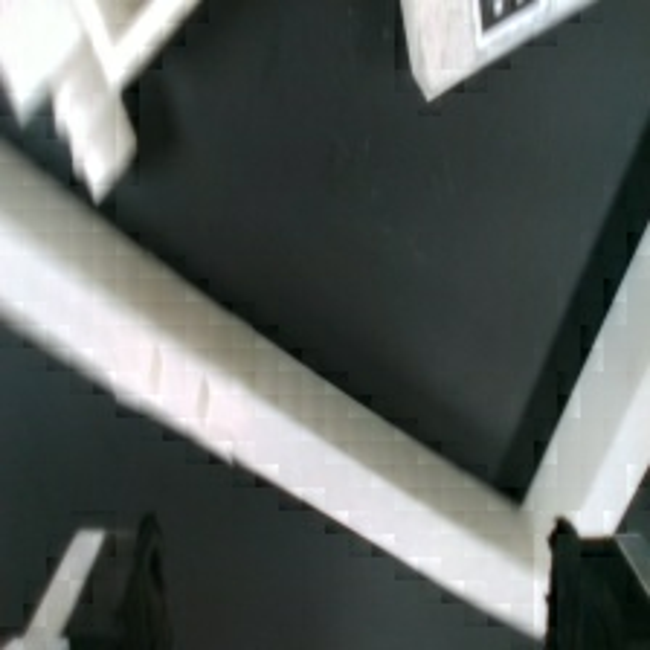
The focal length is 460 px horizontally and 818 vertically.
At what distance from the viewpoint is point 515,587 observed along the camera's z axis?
0.719ft

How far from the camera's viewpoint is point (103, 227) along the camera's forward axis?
20.1 centimetres

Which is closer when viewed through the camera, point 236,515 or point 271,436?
point 271,436

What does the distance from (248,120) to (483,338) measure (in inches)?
4.86

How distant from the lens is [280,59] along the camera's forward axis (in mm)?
186

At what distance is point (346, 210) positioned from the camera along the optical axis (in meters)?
0.203

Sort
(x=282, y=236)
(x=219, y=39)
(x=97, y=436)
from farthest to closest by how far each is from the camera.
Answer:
1. (x=97, y=436)
2. (x=282, y=236)
3. (x=219, y=39)

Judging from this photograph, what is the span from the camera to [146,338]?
0.190m

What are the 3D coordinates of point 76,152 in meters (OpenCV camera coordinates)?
(-0.093, -0.035, 0.169)

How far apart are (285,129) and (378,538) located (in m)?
0.111

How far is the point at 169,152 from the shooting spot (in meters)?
0.194

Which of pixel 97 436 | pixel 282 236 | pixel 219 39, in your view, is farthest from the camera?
pixel 97 436

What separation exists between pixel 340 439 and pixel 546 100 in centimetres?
12.0

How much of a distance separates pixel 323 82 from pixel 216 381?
83mm

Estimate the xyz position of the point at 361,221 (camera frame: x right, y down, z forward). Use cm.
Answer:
(1.4, -2.5, 20.5)

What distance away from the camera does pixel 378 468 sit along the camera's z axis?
20.6cm

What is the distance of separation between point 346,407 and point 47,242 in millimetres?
134

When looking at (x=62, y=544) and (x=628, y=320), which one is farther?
(x=62, y=544)

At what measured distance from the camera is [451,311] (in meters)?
0.217

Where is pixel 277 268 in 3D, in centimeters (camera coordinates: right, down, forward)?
(-2.4, -1.3, 20.9)

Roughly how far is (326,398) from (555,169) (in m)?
0.117

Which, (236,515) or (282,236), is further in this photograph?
(236,515)

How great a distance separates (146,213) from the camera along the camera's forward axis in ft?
0.658
